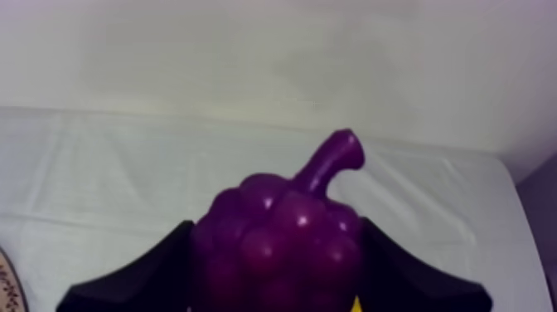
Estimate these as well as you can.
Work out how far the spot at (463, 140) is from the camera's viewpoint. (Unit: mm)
Roughly 646 millimeters.
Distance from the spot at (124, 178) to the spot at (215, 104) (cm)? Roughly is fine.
It's about 19 centimeters.
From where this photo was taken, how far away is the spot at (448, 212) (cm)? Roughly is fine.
Roughly 55 centimeters from the viewpoint.
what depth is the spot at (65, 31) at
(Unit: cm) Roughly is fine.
That's 38 centimeters.
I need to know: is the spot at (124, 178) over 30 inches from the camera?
No.
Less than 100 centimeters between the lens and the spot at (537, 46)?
Yes.
